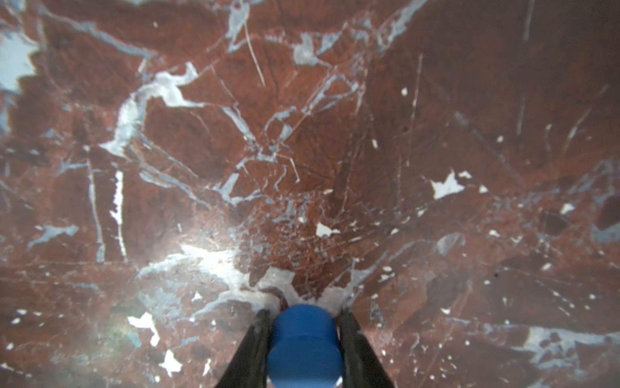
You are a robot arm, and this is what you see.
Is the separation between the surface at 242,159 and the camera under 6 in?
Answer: yes
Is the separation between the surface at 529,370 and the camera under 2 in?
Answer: no
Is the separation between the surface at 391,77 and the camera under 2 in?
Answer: no
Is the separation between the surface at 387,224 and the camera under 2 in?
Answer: no
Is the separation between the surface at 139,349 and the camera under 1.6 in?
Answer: no
